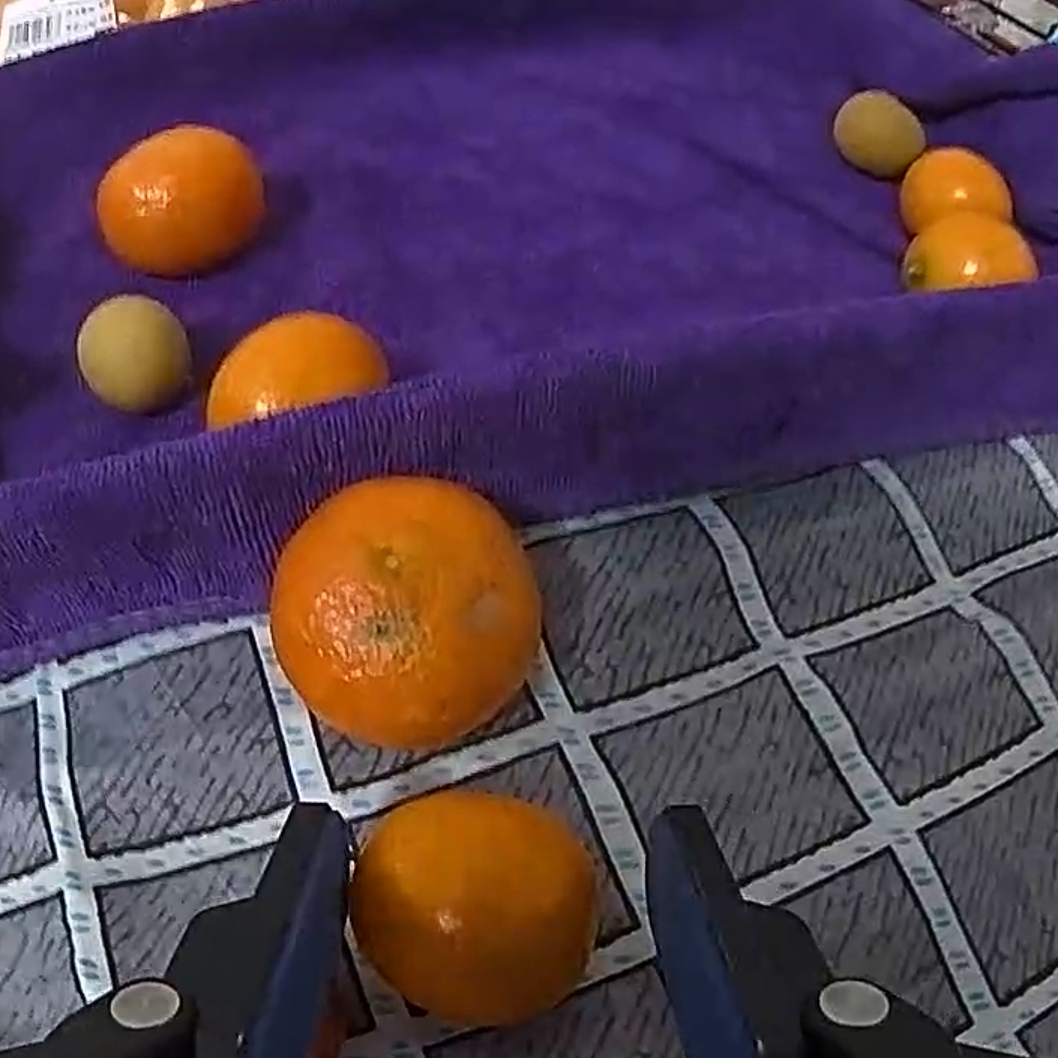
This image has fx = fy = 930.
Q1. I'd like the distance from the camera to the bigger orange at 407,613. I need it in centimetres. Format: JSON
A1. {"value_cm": 12.9}

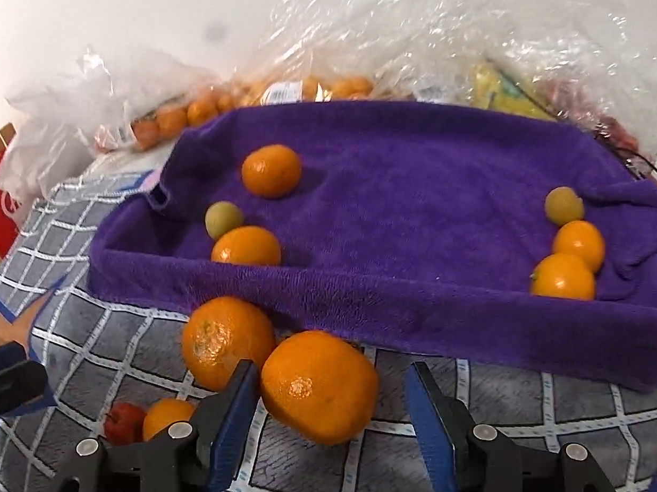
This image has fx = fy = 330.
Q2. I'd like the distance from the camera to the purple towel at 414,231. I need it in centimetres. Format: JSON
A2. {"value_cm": 18.6}

